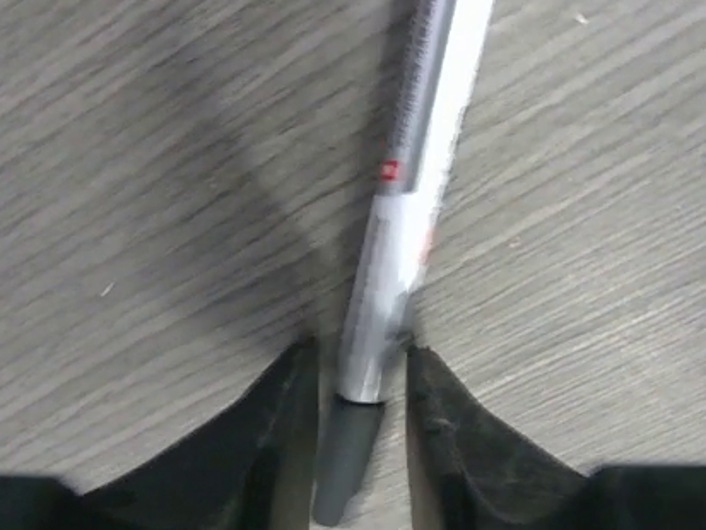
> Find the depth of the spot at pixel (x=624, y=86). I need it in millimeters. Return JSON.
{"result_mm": 121}
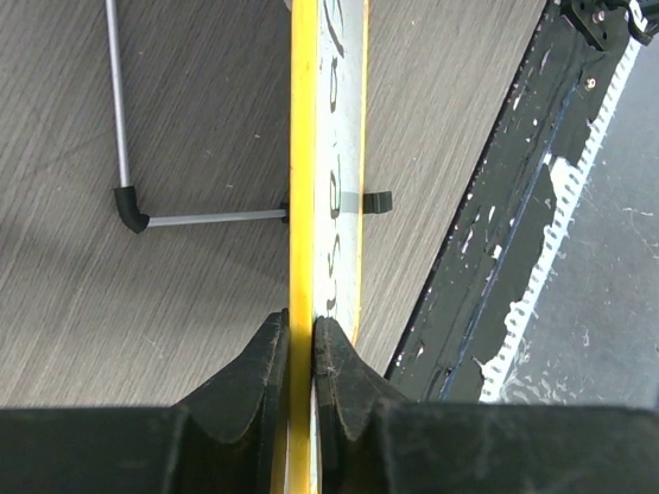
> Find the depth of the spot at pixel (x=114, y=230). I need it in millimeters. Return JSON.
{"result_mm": 273}
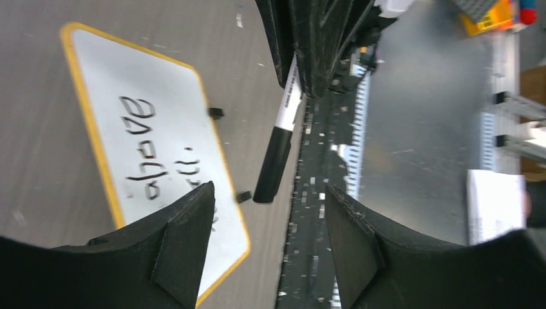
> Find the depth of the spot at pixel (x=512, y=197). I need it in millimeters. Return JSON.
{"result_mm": 639}
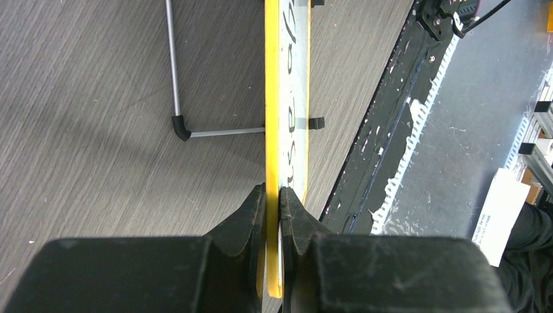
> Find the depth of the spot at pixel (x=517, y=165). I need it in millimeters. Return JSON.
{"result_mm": 696}
